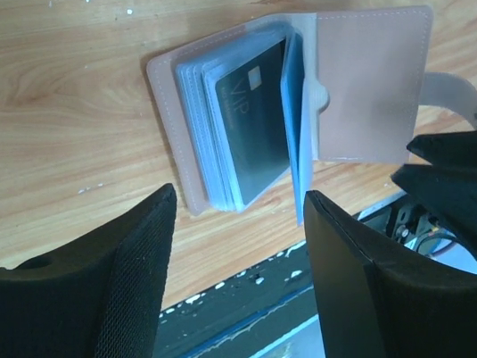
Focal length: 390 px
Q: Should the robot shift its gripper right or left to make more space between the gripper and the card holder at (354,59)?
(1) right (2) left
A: (2)
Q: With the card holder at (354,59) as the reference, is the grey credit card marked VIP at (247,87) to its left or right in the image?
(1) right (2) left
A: (2)
